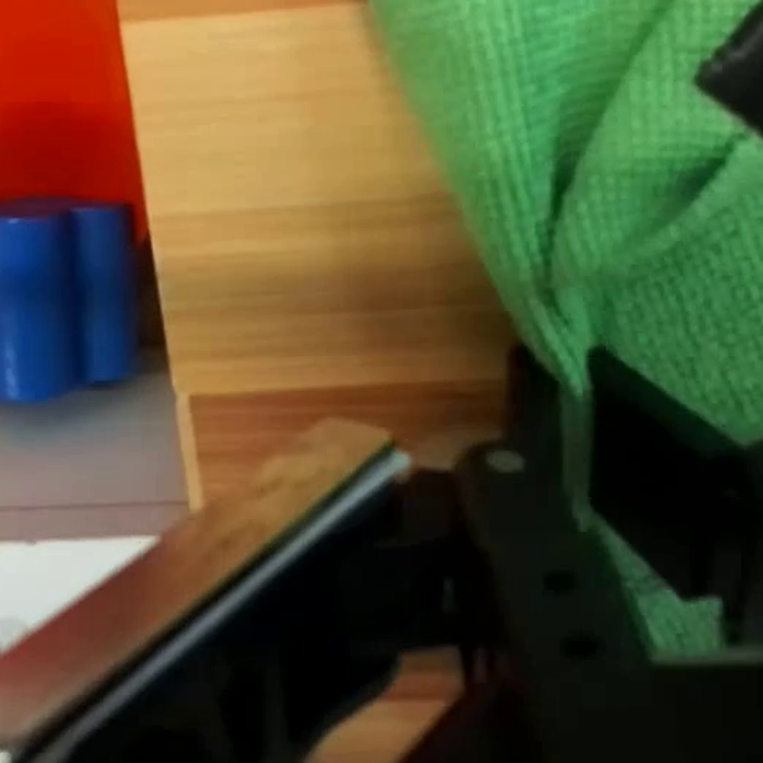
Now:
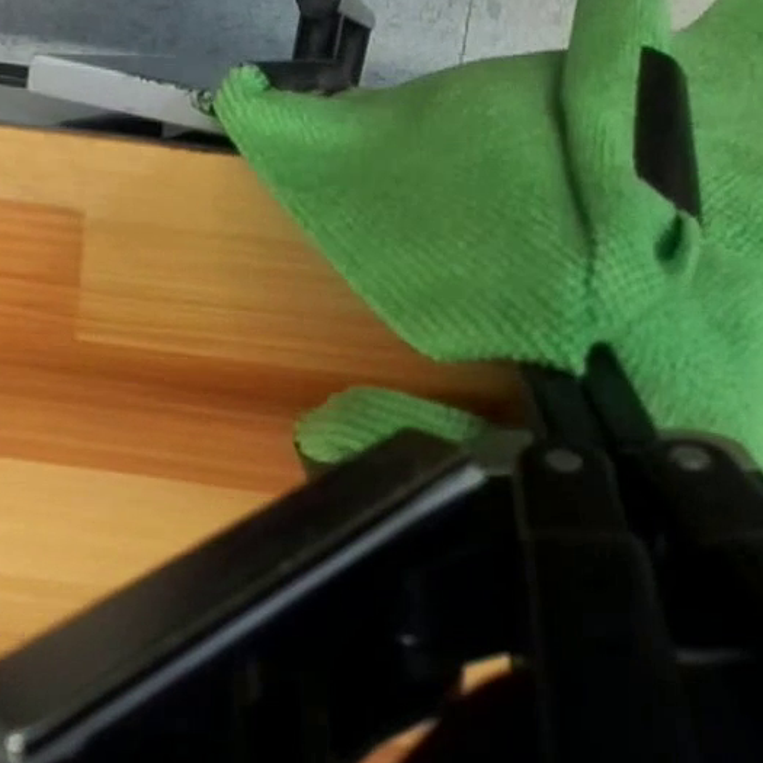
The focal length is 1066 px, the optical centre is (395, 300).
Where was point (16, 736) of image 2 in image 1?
on the gripper
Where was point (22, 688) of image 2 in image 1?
on the gripper
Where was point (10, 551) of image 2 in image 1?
[290, 168]
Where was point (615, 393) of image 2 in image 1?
on the gripper
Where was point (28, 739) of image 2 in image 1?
on the gripper
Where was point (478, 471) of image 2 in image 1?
on the gripper
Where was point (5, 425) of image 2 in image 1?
out of view
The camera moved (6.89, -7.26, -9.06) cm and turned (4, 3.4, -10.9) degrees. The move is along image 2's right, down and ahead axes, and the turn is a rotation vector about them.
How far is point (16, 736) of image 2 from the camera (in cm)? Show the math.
Match in image 1: it moves with the camera, so can't triangulate
Depth ≈ 8.3 cm
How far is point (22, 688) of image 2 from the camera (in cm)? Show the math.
Match in image 1: it moves with the camera, so can't triangulate
Depth ≈ 8.9 cm
